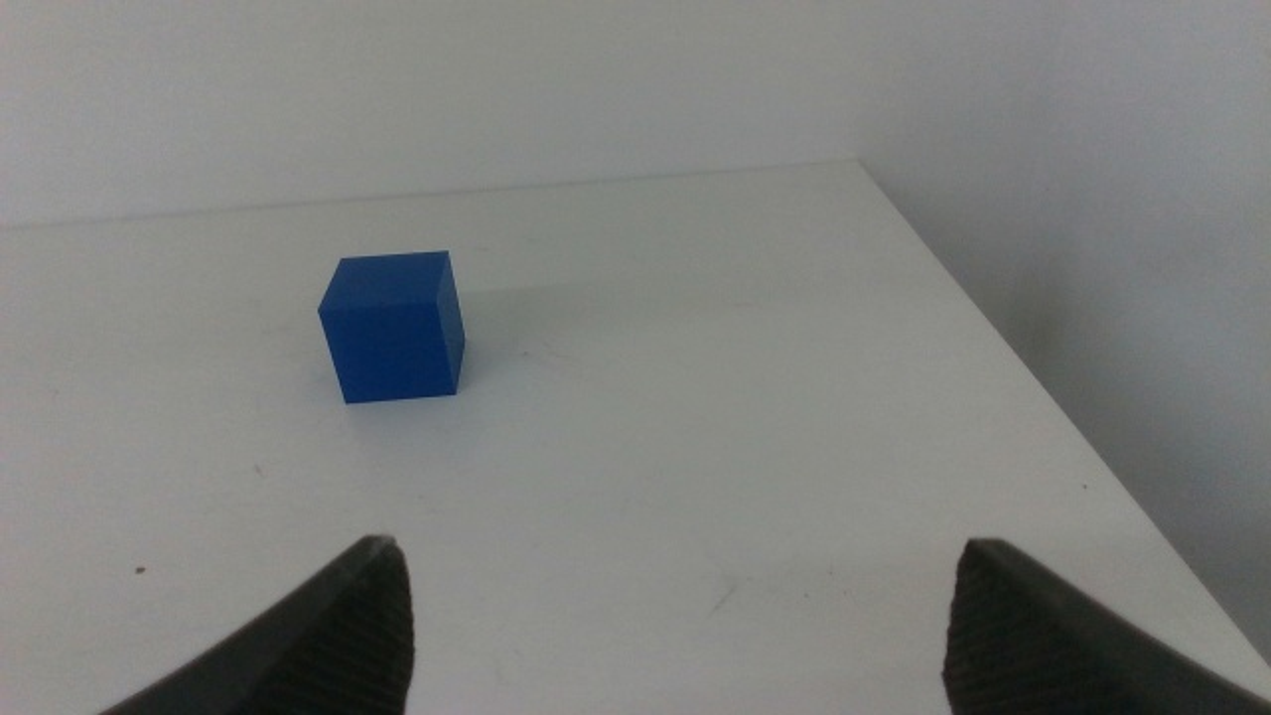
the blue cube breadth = 61 mm
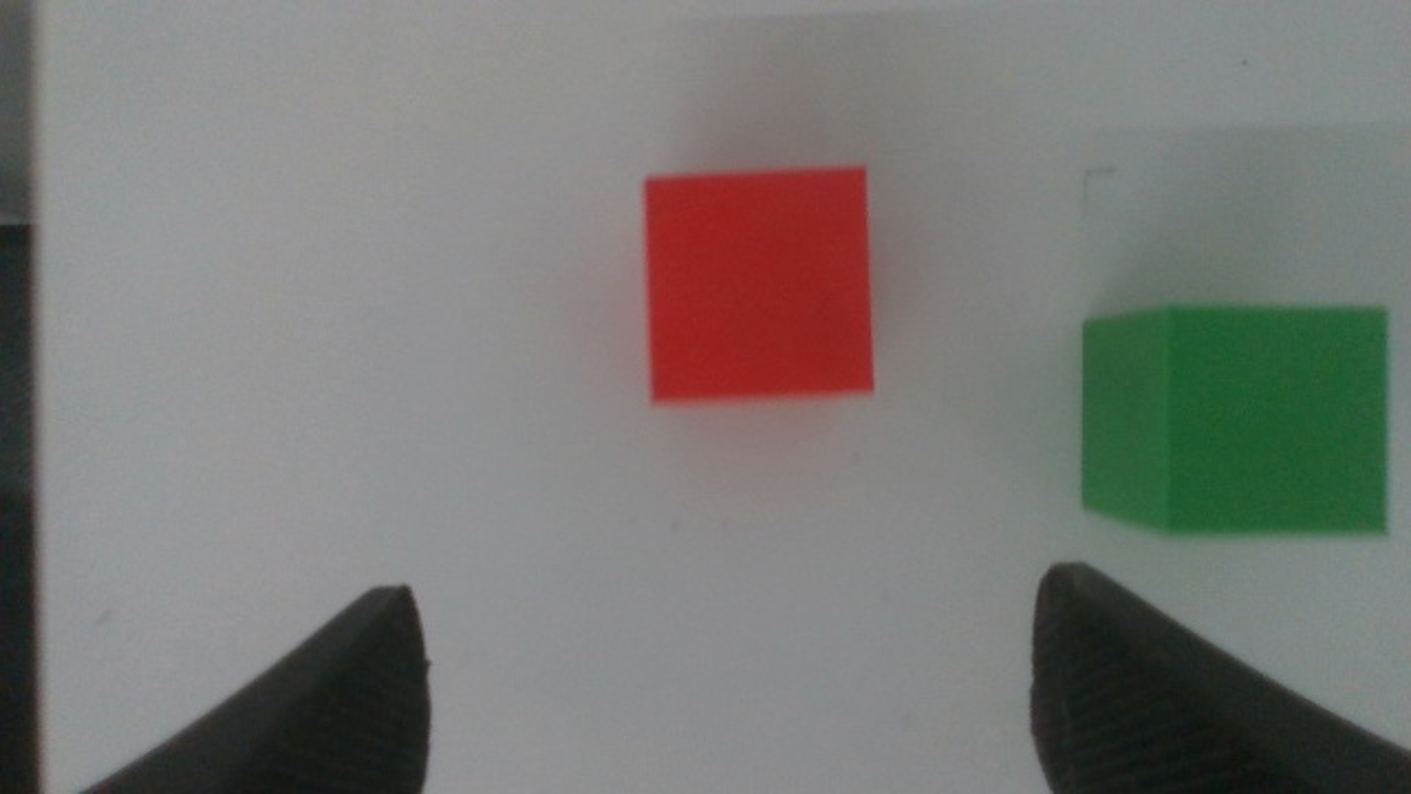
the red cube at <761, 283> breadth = 49 mm
